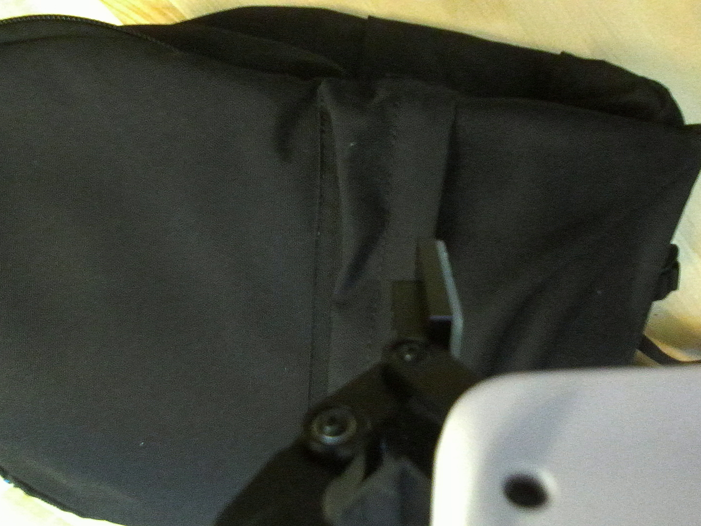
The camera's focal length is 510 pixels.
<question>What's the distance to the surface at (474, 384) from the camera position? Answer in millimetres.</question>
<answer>about 96 millimetres</answer>
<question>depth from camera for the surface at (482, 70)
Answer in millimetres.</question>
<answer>about 294 millimetres</answer>
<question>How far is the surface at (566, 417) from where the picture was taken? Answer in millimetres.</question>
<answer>about 71 millimetres</answer>
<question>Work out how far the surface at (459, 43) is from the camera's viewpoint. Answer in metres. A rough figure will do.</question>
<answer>about 0.29 metres</answer>
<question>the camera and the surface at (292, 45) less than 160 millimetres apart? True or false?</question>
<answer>false</answer>
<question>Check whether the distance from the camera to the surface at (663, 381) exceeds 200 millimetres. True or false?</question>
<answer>false</answer>
